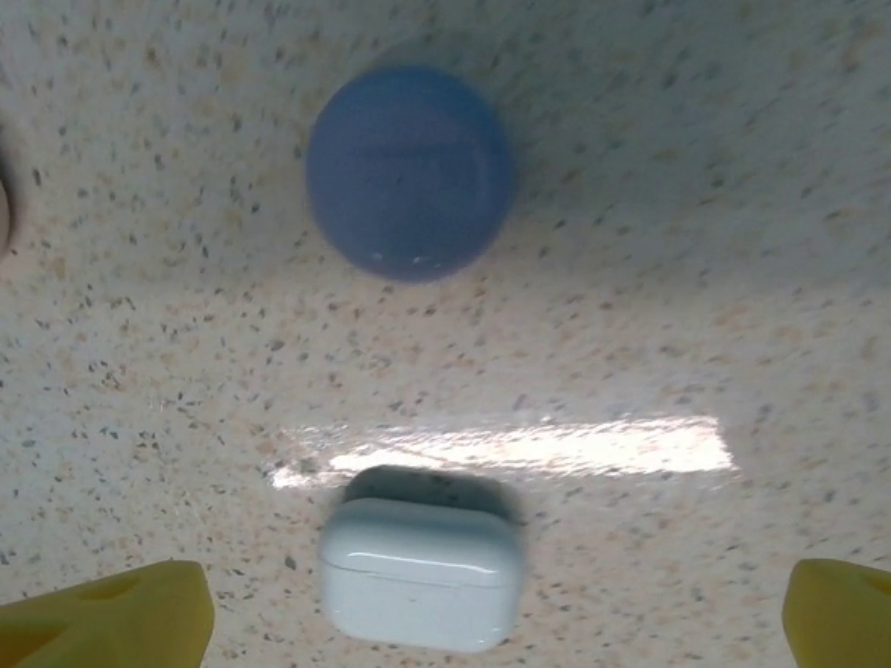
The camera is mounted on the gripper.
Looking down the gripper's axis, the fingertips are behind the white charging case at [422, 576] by 5.3 cm.
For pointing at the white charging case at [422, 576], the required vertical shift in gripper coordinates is down.
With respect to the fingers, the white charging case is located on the left.
